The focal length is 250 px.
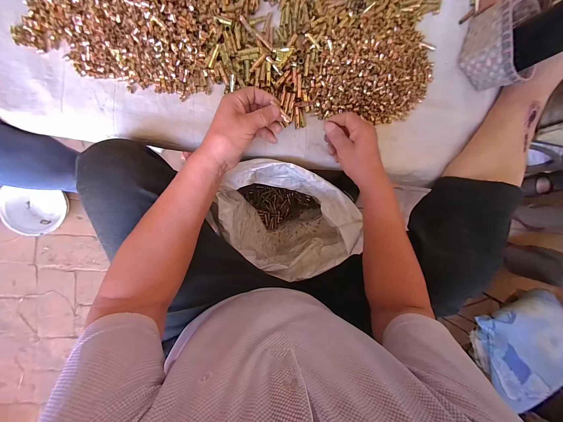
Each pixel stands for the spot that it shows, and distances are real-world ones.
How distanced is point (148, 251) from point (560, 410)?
6.505 ft

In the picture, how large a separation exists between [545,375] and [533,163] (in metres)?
0.84

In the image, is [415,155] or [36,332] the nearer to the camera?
[415,155]

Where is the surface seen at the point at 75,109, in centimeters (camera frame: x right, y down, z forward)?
(-34.4, -16.9, 41.6)

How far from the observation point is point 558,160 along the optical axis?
37.53 inches

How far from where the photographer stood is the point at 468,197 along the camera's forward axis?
1.448 feet

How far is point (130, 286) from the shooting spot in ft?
1.05

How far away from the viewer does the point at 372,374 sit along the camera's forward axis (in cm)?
26.6

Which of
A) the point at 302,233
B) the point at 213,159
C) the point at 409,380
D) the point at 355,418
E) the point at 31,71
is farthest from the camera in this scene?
the point at 302,233

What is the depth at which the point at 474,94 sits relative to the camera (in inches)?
20.44

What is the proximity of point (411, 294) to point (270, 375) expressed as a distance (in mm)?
273

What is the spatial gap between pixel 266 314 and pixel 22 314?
0.91 meters

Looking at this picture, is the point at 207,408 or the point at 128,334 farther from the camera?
the point at 128,334

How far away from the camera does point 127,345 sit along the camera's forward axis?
0.26 metres

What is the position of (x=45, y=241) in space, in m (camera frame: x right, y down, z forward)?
(-0.751, 0.096, 0.794)

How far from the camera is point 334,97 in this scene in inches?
18.68

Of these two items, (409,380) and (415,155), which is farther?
(415,155)

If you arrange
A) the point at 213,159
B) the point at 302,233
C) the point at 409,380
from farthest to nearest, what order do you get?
the point at 302,233 → the point at 213,159 → the point at 409,380

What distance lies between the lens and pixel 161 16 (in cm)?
38.8

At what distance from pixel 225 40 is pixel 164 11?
0.313ft

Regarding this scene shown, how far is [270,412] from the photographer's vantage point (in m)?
0.21

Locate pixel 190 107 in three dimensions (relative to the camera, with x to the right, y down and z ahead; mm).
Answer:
(-163, -186, 448)

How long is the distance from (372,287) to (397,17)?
20.91 inches
